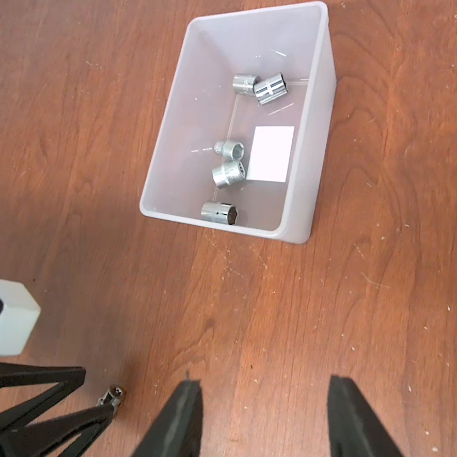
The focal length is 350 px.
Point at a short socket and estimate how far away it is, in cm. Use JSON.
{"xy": [230, 173], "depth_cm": 28.5}
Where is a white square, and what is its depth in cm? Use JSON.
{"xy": [271, 138], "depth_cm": 29.3}
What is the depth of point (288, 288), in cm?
25.9
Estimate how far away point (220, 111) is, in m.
0.302
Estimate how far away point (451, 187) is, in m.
0.232
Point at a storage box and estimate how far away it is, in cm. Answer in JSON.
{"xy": [265, 42], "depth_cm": 26.7}
